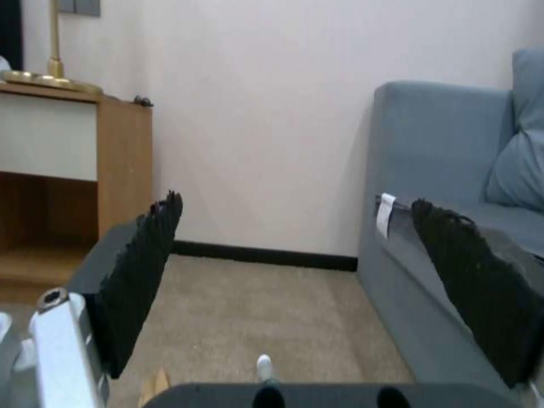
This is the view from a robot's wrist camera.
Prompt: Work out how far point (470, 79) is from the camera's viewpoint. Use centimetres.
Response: The depth is 106 cm.

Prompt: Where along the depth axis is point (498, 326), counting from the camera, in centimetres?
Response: Estimated at 8 cm.

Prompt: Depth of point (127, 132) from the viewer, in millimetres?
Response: The depth is 823 mm.

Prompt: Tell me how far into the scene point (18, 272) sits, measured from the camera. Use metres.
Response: 0.75 m from the camera.

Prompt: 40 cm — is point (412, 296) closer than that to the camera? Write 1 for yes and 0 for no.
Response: 0

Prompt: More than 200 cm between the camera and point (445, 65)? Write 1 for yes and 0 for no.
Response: 0

